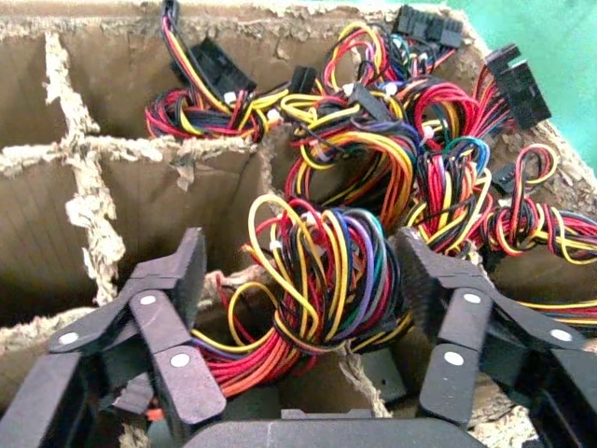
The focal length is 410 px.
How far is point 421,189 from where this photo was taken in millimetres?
182

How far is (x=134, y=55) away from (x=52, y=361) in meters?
0.196

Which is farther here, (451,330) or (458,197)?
(458,197)

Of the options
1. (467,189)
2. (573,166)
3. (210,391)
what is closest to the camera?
(210,391)

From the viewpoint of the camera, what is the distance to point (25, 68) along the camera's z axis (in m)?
0.205

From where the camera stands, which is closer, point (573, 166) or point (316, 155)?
point (316, 155)

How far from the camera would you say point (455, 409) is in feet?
0.239

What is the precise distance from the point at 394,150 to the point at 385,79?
2.66 inches

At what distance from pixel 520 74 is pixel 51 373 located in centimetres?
28.0

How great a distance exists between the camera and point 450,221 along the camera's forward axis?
0.612 feet

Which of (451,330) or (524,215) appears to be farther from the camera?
(524,215)

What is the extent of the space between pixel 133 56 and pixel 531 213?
24.0cm

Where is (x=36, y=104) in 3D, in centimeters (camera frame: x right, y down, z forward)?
(-14.8, -6.8, 22.1)

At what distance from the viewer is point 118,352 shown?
94 mm

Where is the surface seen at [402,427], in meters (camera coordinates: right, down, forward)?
(0.016, 0.032, 0.065)

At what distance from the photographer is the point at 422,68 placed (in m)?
0.262

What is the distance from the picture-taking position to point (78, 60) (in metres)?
0.215

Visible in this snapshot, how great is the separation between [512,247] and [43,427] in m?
0.237

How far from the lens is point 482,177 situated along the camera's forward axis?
7.01 inches

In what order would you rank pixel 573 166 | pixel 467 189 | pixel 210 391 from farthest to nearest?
pixel 573 166
pixel 467 189
pixel 210 391

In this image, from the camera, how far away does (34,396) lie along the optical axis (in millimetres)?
74

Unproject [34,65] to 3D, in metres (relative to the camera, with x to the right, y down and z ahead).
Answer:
(-0.139, -0.083, 0.205)

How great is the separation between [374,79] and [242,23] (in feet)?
0.306
